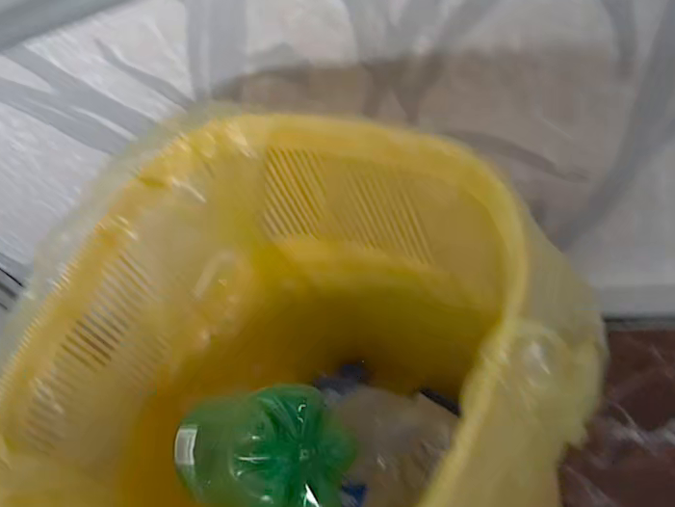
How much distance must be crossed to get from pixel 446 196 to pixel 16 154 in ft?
1.403

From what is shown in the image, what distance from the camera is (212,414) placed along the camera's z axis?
435 mm

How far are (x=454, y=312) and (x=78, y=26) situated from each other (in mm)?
311

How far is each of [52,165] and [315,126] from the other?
339 millimetres

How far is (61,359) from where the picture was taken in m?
0.356

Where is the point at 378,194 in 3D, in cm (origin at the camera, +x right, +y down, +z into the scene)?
(1.8, -2.9, 36.3)

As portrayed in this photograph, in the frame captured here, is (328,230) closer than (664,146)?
Yes

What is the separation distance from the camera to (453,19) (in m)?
0.408

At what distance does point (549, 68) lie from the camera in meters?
0.431

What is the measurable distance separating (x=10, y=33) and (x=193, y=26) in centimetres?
12.8

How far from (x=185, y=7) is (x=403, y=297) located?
0.227 m

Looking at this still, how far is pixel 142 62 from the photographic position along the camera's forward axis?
45.9 centimetres

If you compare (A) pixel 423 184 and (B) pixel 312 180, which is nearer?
(A) pixel 423 184

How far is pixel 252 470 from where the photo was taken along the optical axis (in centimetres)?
41.3

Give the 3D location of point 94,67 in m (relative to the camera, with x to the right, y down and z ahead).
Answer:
(-0.185, -0.132, 0.468)

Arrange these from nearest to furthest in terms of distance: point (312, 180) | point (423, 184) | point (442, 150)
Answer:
1. point (442, 150)
2. point (423, 184)
3. point (312, 180)

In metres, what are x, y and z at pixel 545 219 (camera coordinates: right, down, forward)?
(0.147, -0.023, 0.545)

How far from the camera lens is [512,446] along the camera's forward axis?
0.244 meters

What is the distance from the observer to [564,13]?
0.399 meters

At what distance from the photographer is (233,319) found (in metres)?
0.462

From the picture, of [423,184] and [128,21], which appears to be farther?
[128,21]

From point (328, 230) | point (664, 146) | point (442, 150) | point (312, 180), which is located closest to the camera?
point (442, 150)

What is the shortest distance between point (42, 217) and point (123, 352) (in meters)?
0.329
